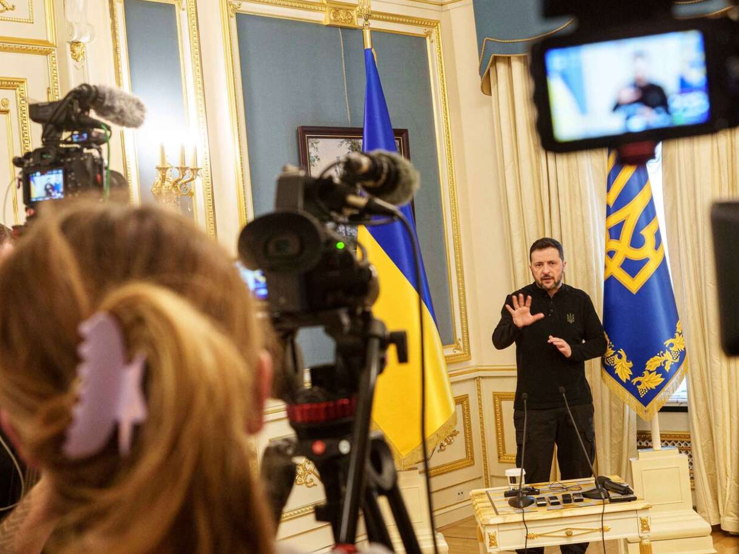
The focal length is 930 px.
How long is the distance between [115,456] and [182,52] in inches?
166

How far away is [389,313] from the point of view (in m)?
4.71

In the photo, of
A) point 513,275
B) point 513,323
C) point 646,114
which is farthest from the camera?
point 513,275

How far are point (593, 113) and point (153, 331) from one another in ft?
1.28

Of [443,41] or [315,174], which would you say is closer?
[315,174]

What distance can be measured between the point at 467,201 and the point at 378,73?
1.02 metres

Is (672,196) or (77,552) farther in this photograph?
(672,196)

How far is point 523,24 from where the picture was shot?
210 inches

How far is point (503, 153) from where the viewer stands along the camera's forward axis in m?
5.59

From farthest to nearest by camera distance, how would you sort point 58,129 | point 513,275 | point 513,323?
point 513,275 → point 513,323 → point 58,129

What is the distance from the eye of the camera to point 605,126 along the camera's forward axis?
29.6 inches

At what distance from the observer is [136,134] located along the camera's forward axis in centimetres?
444

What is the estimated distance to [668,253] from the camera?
513 centimetres

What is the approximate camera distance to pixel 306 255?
129 centimetres

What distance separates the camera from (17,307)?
0.79 m

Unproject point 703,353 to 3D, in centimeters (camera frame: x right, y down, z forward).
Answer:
(177, 41, 495)

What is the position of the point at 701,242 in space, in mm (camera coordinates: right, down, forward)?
(1756, -184, 4944)

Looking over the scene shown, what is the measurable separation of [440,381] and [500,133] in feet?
5.71

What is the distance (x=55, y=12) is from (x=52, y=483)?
392cm

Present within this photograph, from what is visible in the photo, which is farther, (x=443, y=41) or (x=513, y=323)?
(x=443, y=41)

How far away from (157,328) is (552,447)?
13.3 feet

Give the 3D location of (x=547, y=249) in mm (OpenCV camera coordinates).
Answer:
(871, -132, 4579)

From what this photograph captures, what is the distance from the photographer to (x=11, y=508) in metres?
1.75
